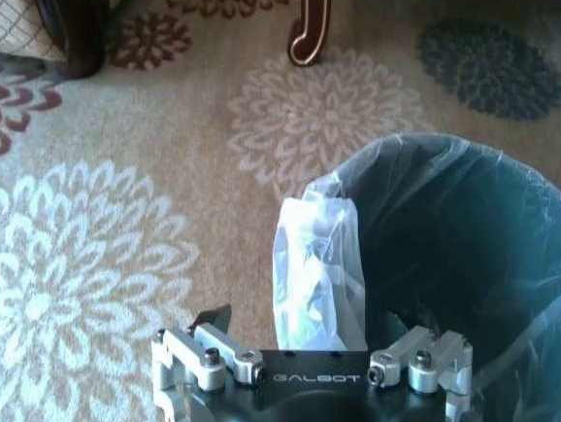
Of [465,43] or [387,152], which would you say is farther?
[465,43]

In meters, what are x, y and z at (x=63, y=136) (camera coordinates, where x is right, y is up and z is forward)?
(-0.434, 0.112, 0.633)

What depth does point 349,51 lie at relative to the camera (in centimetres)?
81.3

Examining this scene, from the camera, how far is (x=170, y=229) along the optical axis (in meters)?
0.533

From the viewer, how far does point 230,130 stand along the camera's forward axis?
0.657 metres

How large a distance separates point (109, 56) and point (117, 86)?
3.98 inches

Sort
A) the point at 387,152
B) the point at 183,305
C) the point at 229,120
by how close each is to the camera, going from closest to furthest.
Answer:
the point at 387,152 < the point at 183,305 < the point at 229,120

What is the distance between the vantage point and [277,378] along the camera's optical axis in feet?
0.405

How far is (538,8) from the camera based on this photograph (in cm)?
94.7

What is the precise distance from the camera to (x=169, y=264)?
50.0 cm

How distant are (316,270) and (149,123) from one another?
585mm

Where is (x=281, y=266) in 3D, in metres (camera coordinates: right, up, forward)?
(0.001, -0.027, 0.207)

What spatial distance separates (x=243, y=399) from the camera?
11.5cm

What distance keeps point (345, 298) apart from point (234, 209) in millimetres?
394

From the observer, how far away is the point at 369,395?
113 millimetres

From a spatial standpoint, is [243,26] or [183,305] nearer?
[183,305]

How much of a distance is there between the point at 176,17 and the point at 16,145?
0.461 meters

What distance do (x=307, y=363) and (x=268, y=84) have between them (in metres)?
0.668

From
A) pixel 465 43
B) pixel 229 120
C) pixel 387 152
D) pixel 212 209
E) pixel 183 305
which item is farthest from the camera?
pixel 465 43

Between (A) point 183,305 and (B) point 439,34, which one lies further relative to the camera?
(B) point 439,34

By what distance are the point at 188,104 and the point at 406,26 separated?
24.78 inches

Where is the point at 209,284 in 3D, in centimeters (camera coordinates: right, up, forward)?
(-11.0, -8.4, 48.5)

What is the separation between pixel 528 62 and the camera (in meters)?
0.811
